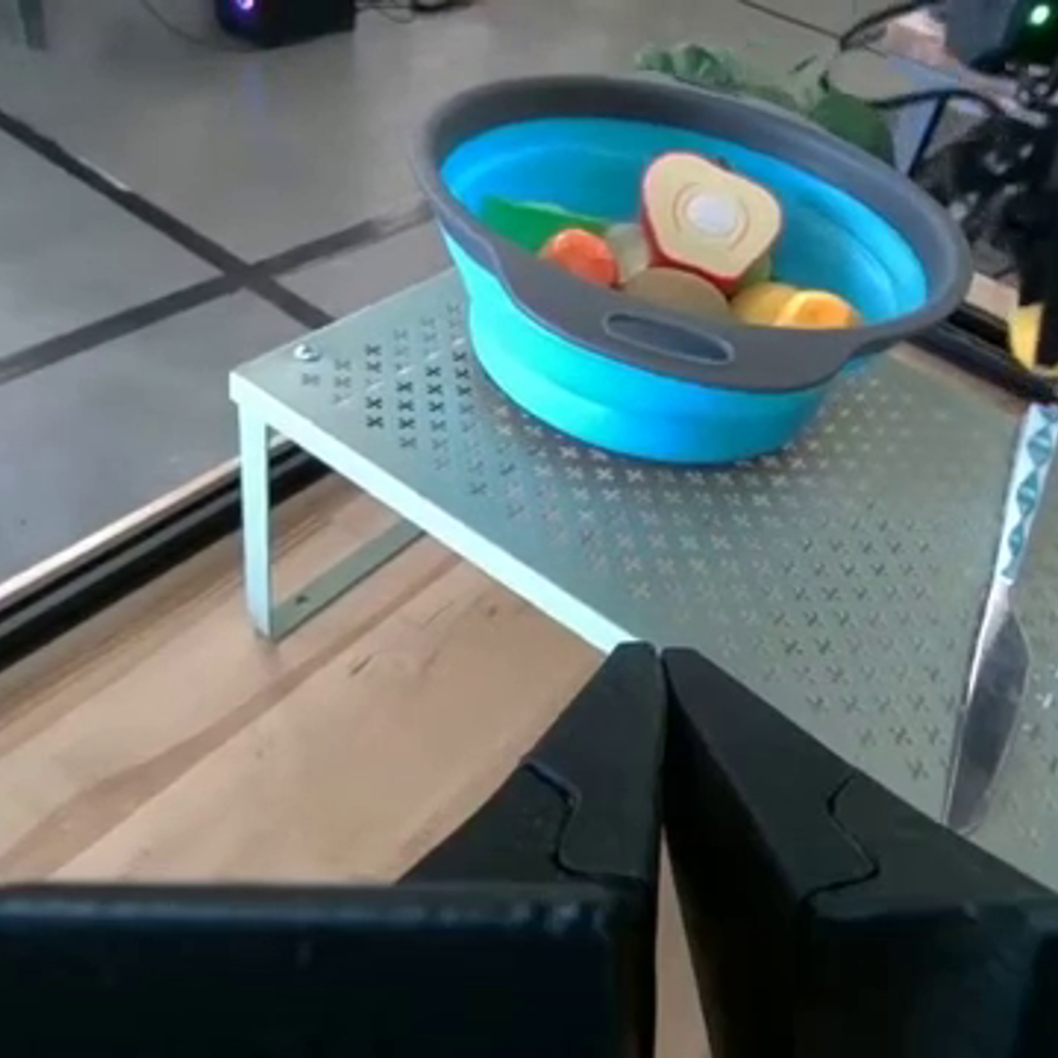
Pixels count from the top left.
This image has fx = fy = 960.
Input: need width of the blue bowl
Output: 146 mm
